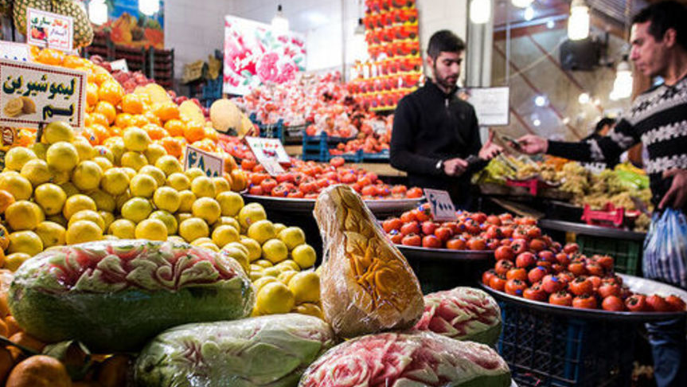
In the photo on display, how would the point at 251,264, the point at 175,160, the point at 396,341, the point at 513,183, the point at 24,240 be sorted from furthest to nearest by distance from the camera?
the point at 513,183
the point at 175,160
the point at 251,264
the point at 24,240
the point at 396,341

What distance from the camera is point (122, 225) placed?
150 centimetres

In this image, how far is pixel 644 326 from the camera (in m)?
3.76

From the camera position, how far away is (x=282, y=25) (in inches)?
288

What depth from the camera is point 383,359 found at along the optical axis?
88 centimetres

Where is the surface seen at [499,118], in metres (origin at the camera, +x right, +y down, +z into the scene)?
(1.79, -0.87, 5.34)

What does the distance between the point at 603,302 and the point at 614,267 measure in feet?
7.23

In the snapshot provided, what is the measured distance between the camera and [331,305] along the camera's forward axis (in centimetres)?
107

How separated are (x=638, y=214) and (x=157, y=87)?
4.24 m

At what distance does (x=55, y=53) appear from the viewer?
2681mm

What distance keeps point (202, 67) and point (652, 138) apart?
25.0 ft

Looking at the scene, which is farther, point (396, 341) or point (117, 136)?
point (117, 136)

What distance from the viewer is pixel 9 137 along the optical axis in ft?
6.57

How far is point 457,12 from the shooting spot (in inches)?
252

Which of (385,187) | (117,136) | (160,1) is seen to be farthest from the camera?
(160,1)

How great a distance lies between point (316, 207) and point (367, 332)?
378 mm

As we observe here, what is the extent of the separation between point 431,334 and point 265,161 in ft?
7.78

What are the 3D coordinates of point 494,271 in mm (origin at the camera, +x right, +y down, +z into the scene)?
(777, 403, 2404)

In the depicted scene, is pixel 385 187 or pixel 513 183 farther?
pixel 513 183

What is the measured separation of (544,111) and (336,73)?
19.6 feet

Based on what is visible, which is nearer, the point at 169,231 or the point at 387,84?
the point at 169,231

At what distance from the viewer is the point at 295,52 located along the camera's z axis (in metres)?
7.26

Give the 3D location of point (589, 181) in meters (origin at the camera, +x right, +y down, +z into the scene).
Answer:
(2.84, -0.14, 5.41)
